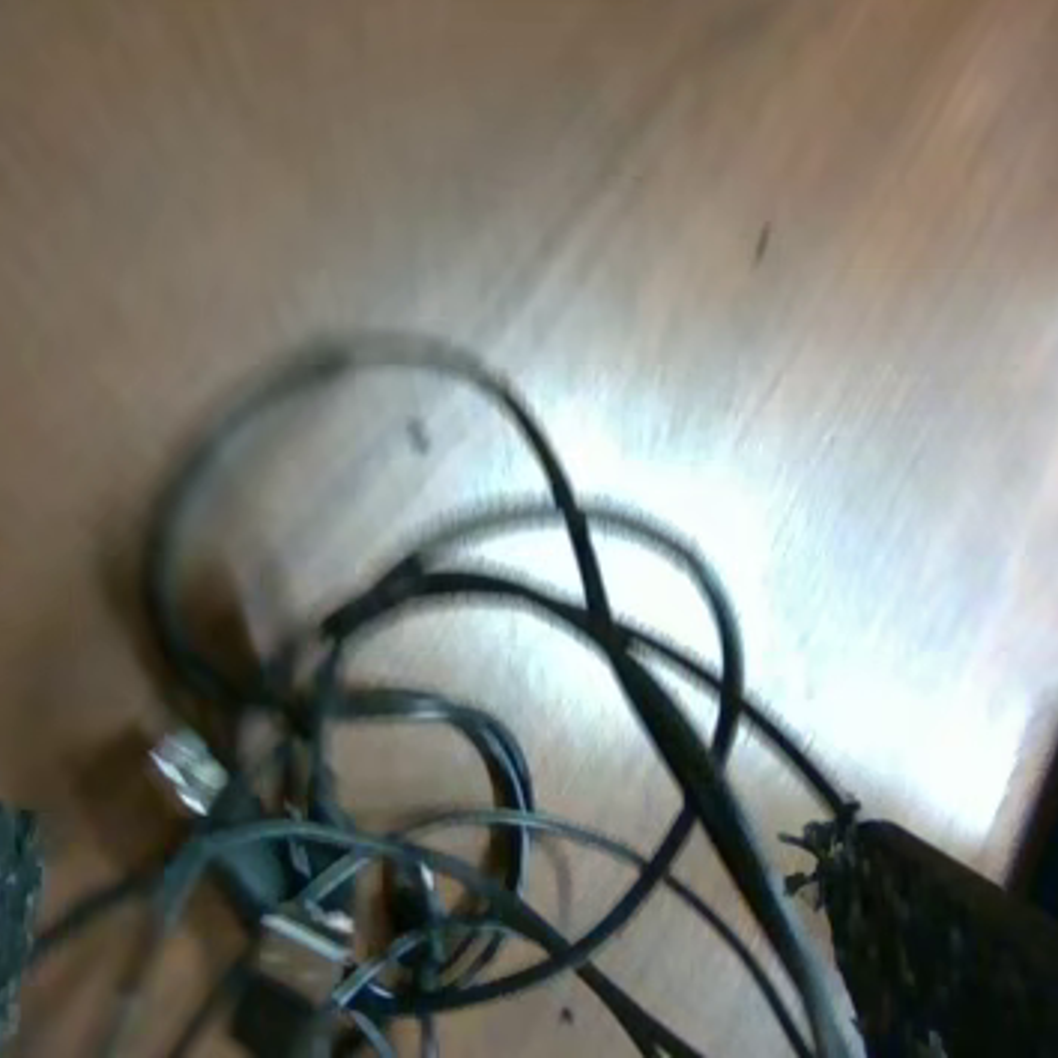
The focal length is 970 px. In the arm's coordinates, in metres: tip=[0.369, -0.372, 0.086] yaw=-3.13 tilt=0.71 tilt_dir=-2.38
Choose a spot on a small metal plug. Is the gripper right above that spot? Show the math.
Small metal plug: pixel (189, 766)
Going straight down, the gripper lands at: (157, 701)
Offset right in the picture ≈ 0.006 m
Offset up in the picture ≈ -0.013 m
Picture right, in the arm's axes = (cos(yaw), sin(yaw)) = (cos(-3.13), sin(-3.13)) = (-1.000, -0.012)
Picture up, in the arm's axes = (-sin(yaw), cos(yaw)) = (0.012, -1.000)
Move = offset right × picture right + offset up × picture up = 0.006 × (-1.000, -0.012) + (-0.013) × (0.012, -1.000) = (-0.006, 0.013) m
New position = tip + move = (0.369, -0.372) + (-0.006, 0.013) = (0.363, -0.359) m
Length of the move = √((-0.006)² + 0.013²) = 0.014 m
Lined up (within 0.02 m)? 0.014 < 0.02, so yes
